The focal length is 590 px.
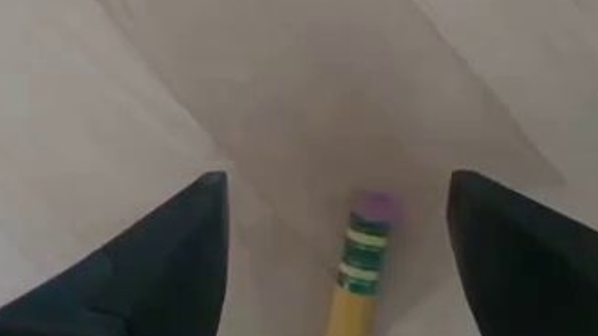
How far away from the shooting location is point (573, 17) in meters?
0.124

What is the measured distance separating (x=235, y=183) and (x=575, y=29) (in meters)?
0.081

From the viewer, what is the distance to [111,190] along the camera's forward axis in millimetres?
130

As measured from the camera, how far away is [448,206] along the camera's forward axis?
0.093 m

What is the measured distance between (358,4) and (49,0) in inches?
2.75

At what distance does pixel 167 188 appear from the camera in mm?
130

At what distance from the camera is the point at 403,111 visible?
0.127 m

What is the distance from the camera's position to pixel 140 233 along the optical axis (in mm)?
77

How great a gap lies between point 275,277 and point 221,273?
0.036 meters

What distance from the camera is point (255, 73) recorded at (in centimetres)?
12.7

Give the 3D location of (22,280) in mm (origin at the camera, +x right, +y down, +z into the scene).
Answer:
(-63, 26, 132)

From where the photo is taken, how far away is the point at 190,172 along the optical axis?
0.129 meters

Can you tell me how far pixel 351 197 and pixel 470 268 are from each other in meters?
0.045

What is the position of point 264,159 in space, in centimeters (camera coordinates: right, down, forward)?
(-0.8, -0.2, 12.8)

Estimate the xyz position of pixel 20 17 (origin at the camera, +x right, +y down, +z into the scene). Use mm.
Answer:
(-64, -34, 127)

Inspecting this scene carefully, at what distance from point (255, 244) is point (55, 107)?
0.180ft

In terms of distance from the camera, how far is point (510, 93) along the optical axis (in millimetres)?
126

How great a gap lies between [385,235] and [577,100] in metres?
0.050
